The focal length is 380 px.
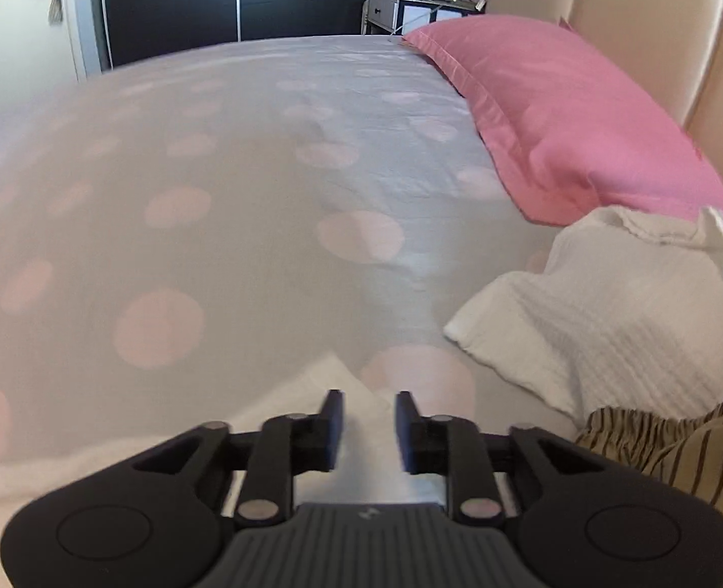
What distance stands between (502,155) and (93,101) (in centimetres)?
85.1

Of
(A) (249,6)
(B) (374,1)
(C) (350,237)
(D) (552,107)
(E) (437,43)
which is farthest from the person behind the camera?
(A) (249,6)

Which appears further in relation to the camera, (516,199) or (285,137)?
(285,137)

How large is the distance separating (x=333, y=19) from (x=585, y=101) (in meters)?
1.79

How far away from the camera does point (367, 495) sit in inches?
7.05

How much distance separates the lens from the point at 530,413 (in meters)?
0.21

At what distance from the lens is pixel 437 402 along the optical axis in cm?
21.9

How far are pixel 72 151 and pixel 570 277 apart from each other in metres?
0.68

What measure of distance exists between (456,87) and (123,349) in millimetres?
699

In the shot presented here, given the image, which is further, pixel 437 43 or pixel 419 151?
pixel 437 43

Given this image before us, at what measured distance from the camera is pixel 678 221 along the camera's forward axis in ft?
0.74

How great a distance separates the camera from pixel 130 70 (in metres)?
0.81

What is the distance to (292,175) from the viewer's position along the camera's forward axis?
38.2 centimetres

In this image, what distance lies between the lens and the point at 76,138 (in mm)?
478

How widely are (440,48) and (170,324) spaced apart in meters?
0.80

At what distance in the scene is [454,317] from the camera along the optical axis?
0.26m

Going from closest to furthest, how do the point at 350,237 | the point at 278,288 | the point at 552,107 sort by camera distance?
the point at 278,288, the point at 350,237, the point at 552,107

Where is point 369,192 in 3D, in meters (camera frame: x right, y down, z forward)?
(0.007, -0.100, 0.367)

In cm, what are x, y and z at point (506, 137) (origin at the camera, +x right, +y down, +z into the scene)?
(19.5, -21.3, 45.9)

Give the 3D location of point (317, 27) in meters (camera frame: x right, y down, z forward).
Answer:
(-0.245, -1.432, 1.667)

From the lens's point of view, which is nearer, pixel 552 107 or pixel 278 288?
pixel 278 288

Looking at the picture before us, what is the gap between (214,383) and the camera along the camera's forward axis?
0.22 meters

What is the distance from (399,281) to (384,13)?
57.08 inches
